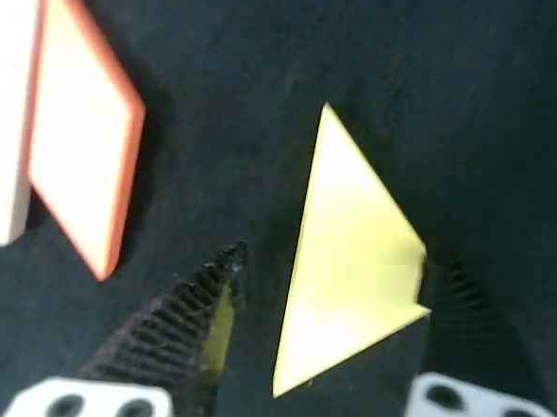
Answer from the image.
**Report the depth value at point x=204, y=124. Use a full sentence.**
In this image, the depth of point x=204, y=124 is roughly 116 mm.

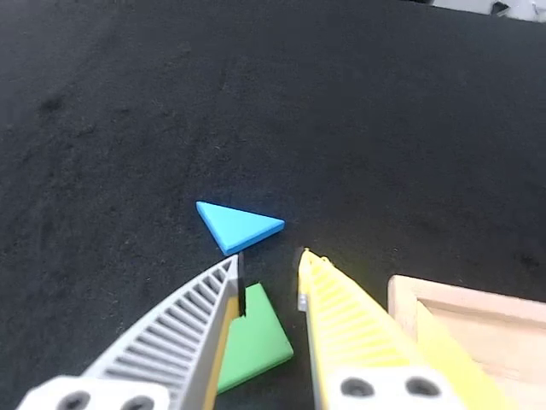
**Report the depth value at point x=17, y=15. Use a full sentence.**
In this image, the depth of point x=17, y=15 is roughly 267 mm.

